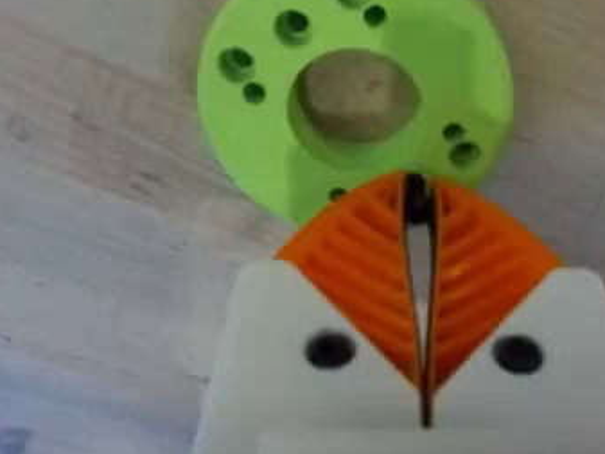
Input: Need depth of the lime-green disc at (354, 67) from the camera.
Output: ~19.3 centimetres.
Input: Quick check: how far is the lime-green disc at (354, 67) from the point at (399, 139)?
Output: ~2.9 centimetres.
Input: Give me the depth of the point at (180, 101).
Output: ~21.0 centimetres.
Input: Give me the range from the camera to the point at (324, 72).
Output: ~19.5 centimetres.
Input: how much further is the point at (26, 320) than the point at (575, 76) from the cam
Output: ~8.7 centimetres.
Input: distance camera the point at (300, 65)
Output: ~19.7 centimetres.
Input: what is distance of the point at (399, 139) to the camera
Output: ~20.7 centimetres.
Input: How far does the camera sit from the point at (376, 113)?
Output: ~20.5 centimetres.
